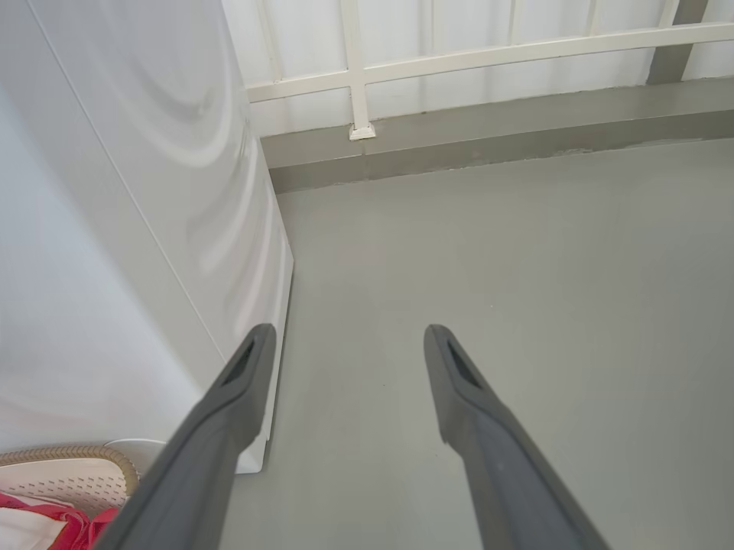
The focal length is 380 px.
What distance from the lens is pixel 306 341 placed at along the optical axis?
0.59m

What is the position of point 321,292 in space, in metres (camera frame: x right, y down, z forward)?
(-0.083, 0.031, 0.669)

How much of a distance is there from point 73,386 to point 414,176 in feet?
2.65

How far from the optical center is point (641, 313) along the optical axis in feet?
1.85

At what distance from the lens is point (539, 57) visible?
3.002 ft

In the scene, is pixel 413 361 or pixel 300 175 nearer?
pixel 413 361

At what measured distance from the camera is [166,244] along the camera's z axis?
27.1 centimetres

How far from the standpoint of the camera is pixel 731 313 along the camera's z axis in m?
0.55

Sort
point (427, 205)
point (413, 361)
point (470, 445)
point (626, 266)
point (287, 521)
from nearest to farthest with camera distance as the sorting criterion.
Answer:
point (470, 445)
point (287, 521)
point (413, 361)
point (626, 266)
point (427, 205)

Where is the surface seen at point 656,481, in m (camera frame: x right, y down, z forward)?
(0.299, 0.214, 0.403)

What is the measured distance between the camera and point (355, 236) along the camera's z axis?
781 millimetres

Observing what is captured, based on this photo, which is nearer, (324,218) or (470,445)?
(470,445)

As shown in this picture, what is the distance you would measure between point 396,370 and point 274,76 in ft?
2.55

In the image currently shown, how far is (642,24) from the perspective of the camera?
3.055 ft

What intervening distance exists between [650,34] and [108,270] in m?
1.19

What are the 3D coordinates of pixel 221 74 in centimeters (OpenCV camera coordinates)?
(-17.3, -23.9, 42.8)

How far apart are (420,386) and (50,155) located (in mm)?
459

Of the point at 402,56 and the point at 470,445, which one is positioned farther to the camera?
the point at 402,56

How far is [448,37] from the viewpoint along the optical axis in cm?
92.2

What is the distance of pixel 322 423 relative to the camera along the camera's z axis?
48.4 cm

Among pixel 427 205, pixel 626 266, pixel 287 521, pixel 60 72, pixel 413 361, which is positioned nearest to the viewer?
pixel 60 72

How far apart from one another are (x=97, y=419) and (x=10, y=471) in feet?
0.46

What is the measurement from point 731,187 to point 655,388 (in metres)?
0.55
